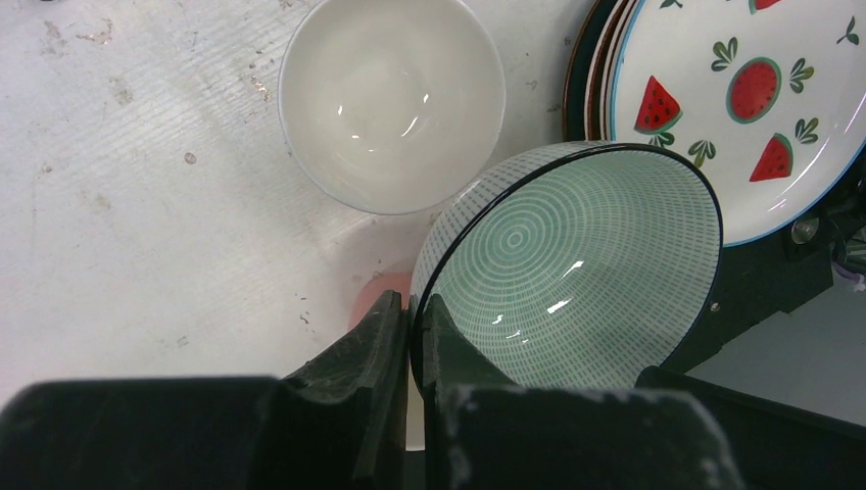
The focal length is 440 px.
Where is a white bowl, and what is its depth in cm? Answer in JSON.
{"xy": [392, 79], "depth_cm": 28.3}
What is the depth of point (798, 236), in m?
0.398
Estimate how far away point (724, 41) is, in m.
0.267
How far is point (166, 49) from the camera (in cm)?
24.9
